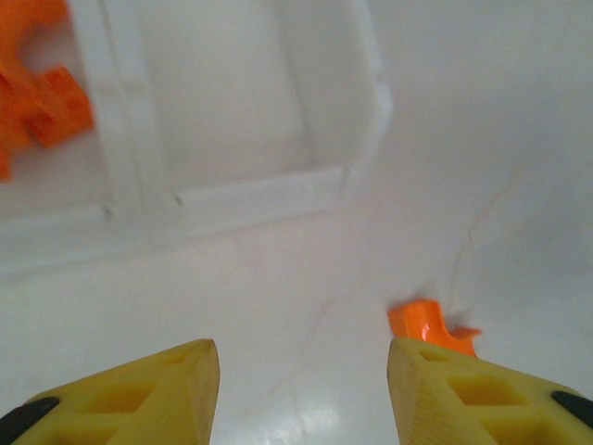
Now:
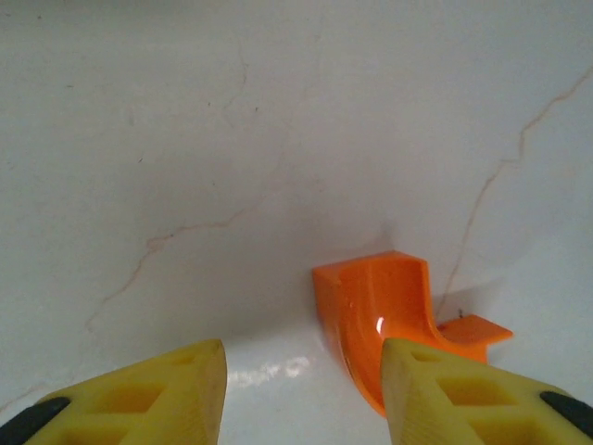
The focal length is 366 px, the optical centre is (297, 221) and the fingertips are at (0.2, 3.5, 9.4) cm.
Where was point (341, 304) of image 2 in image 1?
[408, 326]
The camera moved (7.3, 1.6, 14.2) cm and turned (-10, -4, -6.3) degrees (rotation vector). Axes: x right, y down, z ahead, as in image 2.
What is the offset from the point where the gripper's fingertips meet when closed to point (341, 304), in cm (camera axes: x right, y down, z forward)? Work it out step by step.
In image 1: (408, 326)
Lens distortion: small
With the camera's turn undone = (408, 326) rotated by (10, 4, 6.3) degrees = (423, 274)
Parallax in x = 423 - 341 = 82 px
Pixels from centre = 423 - 297 = 126 px
Depth = (focal length · move right - pixels from centre · move ahead) / parallax = (366 · 7.3 - 126 · 14.2) / 82 = (2671.8 - 1789.2) / 82 = 882.6 / 82 = 10.8 cm
Right of the camera = (x - centre x) · depth / focal length = (341 - 297) · 10.8 / 366 = 1.3 cm
Down from the camera = (y - centre y) · depth / focal length = (304 - 221) · 10.8 / 366 = 2.4 cm
From the fingertips = (right, down, depth) - fingertips = (1.3, 2.4, 10.8) - (0.2, 3.5, 9.4) = (1.1, -1.1, 1.4) cm
Between the fingers? no
